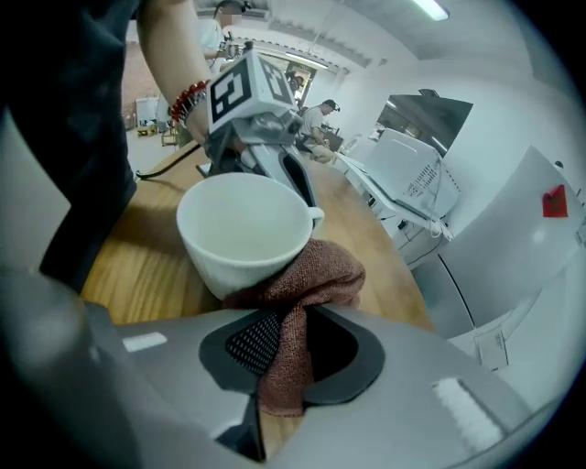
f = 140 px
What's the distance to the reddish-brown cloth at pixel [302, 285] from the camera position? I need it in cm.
9.6

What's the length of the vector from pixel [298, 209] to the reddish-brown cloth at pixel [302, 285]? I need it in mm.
57

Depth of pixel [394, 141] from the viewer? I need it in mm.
444

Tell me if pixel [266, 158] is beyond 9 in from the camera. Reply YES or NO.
NO.

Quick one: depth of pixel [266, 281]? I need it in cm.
9.5

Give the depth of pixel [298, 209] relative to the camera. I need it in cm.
10.5

